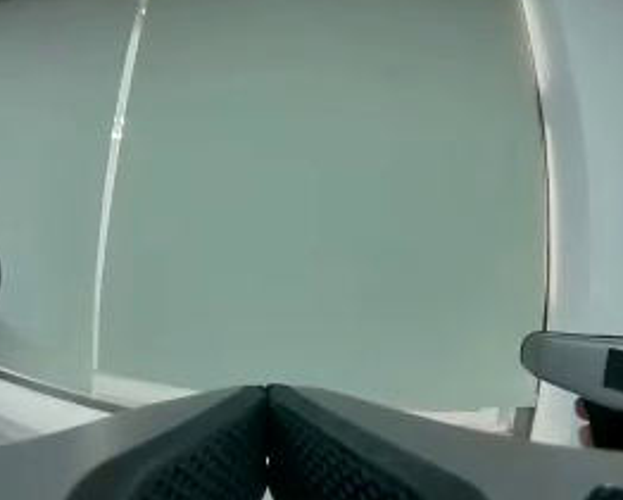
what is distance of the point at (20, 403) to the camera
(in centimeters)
143.0 centimeters
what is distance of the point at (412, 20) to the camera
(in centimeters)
152.4 centimeters
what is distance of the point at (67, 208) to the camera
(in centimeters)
154.5 centimeters
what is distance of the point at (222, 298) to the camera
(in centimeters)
150.0 centimeters
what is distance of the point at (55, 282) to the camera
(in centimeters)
153.7 centimeters
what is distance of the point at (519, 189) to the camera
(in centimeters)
149.0 centimeters
